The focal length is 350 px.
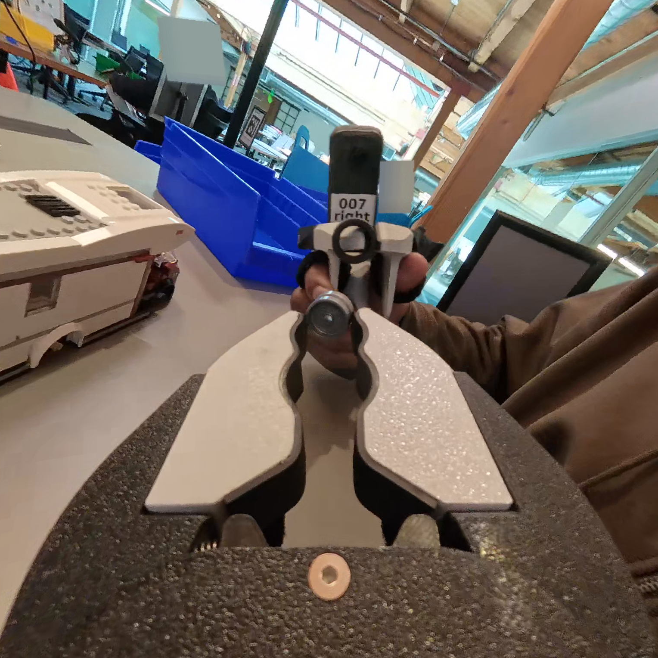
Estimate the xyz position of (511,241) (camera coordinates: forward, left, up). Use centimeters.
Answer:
(75.6, -39.6, 18.6)

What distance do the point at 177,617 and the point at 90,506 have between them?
0.029 m

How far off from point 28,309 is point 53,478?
0.077 metres

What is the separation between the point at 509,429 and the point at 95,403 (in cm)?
20.1

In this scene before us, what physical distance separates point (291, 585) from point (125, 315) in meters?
0.241

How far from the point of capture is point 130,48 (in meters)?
4.871

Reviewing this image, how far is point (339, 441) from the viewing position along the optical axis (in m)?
0.263

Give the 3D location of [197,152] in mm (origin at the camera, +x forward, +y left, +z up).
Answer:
(455, 169, 224)

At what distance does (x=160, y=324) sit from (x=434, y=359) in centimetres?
23.8

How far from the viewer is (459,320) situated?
1.418ft

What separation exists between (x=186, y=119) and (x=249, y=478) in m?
2.167

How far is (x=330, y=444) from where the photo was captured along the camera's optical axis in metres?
0.255

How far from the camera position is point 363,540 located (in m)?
0.198

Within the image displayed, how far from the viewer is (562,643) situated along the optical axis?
42 mm

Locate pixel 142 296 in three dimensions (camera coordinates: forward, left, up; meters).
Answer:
(0.260, 0.139, 0.022)

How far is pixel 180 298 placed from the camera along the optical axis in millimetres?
321

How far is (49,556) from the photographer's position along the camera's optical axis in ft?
0.179

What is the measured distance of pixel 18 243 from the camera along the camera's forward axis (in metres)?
0.146
